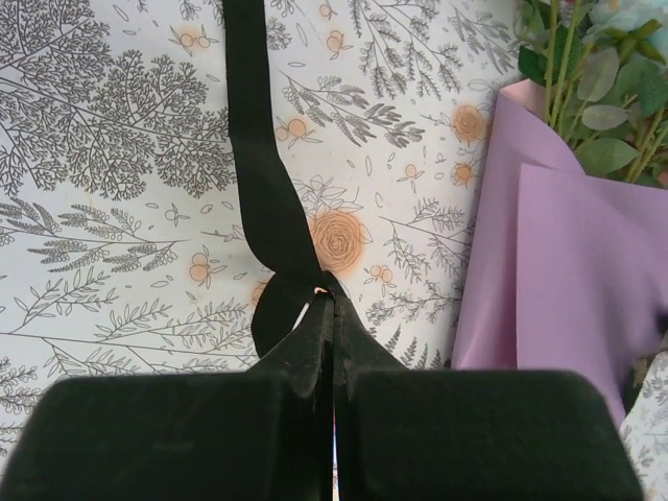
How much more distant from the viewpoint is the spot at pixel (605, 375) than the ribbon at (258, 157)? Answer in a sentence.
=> It's 102 millimetres farther away.
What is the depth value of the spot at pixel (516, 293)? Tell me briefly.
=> 291 millimetres.
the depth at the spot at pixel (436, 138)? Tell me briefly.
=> Close to 302 millimetres.
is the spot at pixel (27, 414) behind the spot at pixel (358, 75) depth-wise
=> no
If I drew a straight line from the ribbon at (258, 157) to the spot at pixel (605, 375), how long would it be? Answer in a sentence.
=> I get 341 millimetres.
